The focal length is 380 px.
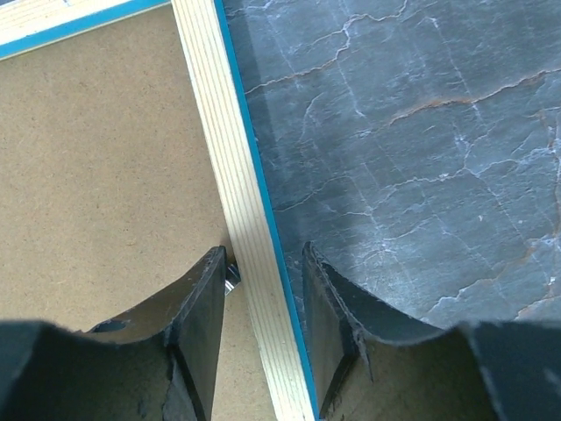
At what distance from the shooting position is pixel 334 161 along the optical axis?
0.155 metres

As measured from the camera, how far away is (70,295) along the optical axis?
0.534ft

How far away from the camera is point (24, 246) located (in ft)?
0.533

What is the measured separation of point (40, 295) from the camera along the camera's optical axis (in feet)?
0.538

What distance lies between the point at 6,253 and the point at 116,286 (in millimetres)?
53

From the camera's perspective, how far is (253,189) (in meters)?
0.146

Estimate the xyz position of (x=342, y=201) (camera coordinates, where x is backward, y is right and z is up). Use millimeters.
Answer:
(-156, 25, 4)

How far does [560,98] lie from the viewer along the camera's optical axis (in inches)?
5.71

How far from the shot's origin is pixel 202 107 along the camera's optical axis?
0.145m

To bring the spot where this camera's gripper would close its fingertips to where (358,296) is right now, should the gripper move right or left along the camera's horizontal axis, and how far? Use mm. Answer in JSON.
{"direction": "right", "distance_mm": 26}

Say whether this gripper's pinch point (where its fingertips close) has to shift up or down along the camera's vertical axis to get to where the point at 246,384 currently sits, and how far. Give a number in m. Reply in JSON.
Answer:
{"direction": "down", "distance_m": 0.058}

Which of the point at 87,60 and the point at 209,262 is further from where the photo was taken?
the point at 87,60

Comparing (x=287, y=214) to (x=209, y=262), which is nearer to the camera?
(x=209, y=262)

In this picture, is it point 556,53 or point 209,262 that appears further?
point 556,53

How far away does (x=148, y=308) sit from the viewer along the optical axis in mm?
86

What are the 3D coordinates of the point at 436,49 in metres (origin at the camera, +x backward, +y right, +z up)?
(-0.147, 0.060, 0.062)

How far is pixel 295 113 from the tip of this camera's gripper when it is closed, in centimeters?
5.8

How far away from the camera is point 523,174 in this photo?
0.149m

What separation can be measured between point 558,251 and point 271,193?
0.377 feet

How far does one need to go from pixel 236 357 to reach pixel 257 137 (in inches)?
3.69

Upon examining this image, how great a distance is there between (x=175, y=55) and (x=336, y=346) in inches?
5.00

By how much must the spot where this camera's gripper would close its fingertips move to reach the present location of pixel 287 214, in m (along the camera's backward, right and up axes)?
(-0.009, 0.009, 0.016)

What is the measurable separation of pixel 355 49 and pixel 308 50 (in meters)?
0.019

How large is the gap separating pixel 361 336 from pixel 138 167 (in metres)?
0.122

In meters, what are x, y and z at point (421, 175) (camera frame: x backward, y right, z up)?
(-0.152, 0.056, 0.014)
